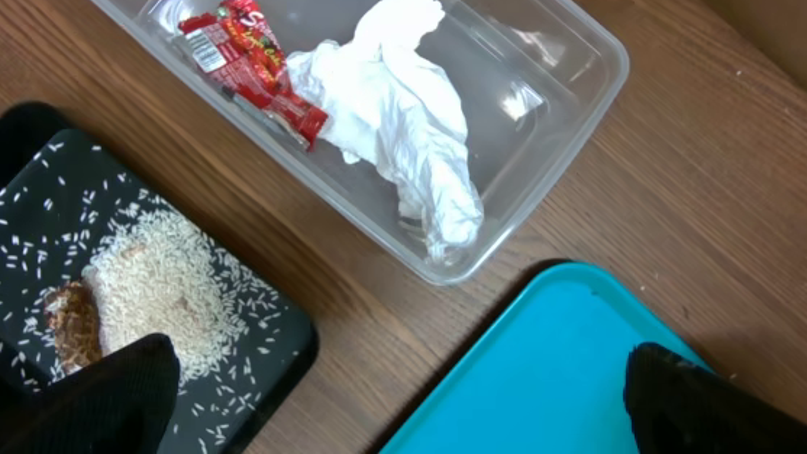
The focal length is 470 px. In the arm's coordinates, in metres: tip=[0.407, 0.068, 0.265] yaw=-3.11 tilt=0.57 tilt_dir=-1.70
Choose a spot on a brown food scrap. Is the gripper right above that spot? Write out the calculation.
Brown food scrap: pixel (73, 318)
Spot straight below the gripper: (367, 276)
Gap right in the image ≈ -0.204 m
Gap up in the image ≈ -0.030 m
Image right, in the arm's axes = (cos(yaw), sin(yaw)) = (cos(-3.11), sin(-3.11)) = (-1.000, -0.032)
Image up, in the arm's axes = (-sin(yaw), cos(yaw)) = (0.032, -1.000)
Move = gap right * image right + gap up * image up = -0.204 * (-1.000, -0.032) + (-0.030) * (0.032, -1.000) = (0.203, 0.037) m
Goal = tip + move = (0.407, 0.068) + (0.203, 0.037) = (0.610, 0.105) m
Distance to move = sqrt(0.203^2 + 0.037^2) = 0.206 m
Lined up (within 0.02 m)? 0.206 >= 0.02, so no
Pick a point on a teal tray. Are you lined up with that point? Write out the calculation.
Teal tray: pixel (526, 398)
Spot straight below the gripper: (367, 276)
Gap right in the image ≈ 0.126 m
Gap up in the image ≈ -0.093 m
Image right, in the arm's axes = (cos(yaw), sin(yaw)) = (cos(-3.11), sin(-3.11)) = (-1.000, -0.032)
Image up, in the arm's axes = (-sin(yaw), cos(yaw)) = (0.032, -1.000)
Move = gap right * image right + gap up * image up = 0.126 * (-1.000, -0.032) + (-0.093) * (0.032, -1.000) = (-0.129, 0.089) m
Goal = tip + move = (0.407, 0.068) + (-0.129, 0.089) = (0.278, 0.157) m
Distance to move = sqrt((-0.129)^2 + 0.089^2) = 0.157 m
Lined up (within 0.02 m)? 0.157 >= 0.02, so no
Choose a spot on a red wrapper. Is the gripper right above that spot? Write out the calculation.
Red wrapper: pixel (231, 39)
Spot straight below the gripper: (367, 276)
Gap right in the image ≈ -0.105 m
Gap up in the image ≈ 0.174 m
Image right, in the arm's axes = (cos(yaw), sin(yaw)) = (cos(-3.11), sin(-3.11)) = (-1.000, -0.032)
Image up, in the arm's axes = (-sin(yaw), cos(yaw)) = (0.032, -1.000)
Move = gap right * image right + gap up * image up = -0.105 * (-1.000, -0.032) + 0.174 * (0.032, -1.000) = (0.111, -0.171) m
Goal = tip + move = (0.407, 0.068) + (0.111, -0.171) = (0.518, -0.103) m
Distance to move = sqrt(0.111^2 + (-0.171)^2) = 0.204 m
Lined up (within 0.02 m)? 0.204 >= 0.02, so no
